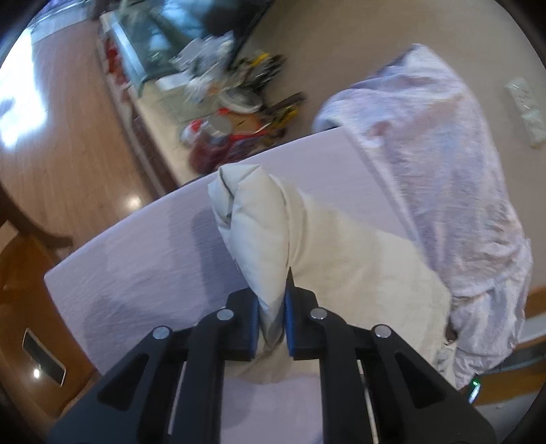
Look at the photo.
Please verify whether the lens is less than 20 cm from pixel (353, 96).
no
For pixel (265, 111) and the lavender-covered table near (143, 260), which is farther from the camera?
pixel (265, 111)
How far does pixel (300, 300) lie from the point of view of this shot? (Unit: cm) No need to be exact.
9 cm
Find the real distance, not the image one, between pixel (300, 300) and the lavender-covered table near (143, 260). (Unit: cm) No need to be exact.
11 cm
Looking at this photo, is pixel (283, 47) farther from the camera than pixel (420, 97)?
yes
